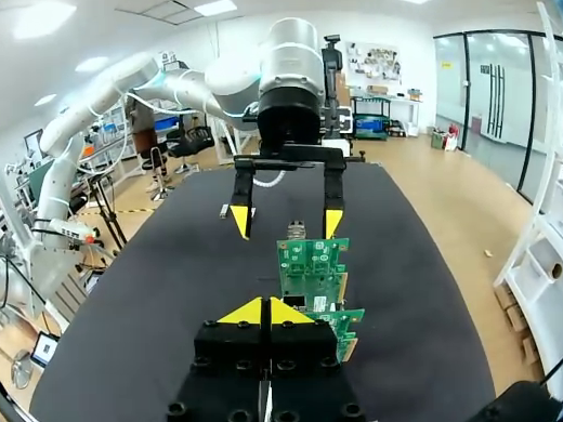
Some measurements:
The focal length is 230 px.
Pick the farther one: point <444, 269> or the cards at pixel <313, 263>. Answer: point <444, 269>
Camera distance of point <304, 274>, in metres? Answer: about 0.220 metres
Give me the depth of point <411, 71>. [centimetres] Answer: about 319.8 centimetres
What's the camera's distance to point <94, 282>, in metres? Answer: about 0.850 metres
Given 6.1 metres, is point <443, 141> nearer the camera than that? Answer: yes
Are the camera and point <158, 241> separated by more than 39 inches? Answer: no
